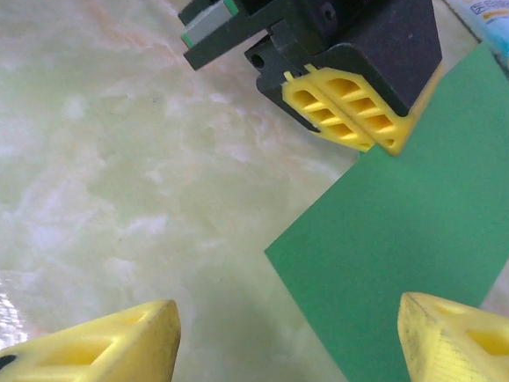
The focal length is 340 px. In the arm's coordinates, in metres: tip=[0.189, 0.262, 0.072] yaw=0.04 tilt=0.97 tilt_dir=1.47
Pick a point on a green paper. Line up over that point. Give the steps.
Green paper: at (431, 219)
Where the gripper would land: (260, 336)
Error right in the picture ≈ 0.078 m
Error up in the picture ≈ 0.048 m
Picture right, in the arm's axes = (cos(yaw), sin(yaw)) = (cos(0.04), sin(0.04)) = (0.999, 0.040)
Picture up, in the arm's axes = (-sin(yaw), cos(yaw)) = (-0.040, 0.999)
Move = error right × picture right + error up × picture up = 0.078 × (0.999, 0.040) + 0.048 × (-0.040, 0.999) = (0.076, 0.051) m
Target = tip + move = (0.189, 0.262) + (0.076, 0.051) = (0.265, 0.313) m
Length of the move = √(0.076² + 0.051²) = 0.092 m
Lined up before the move (within 0.02 m)? 0.092 ≥ 0.02, so no
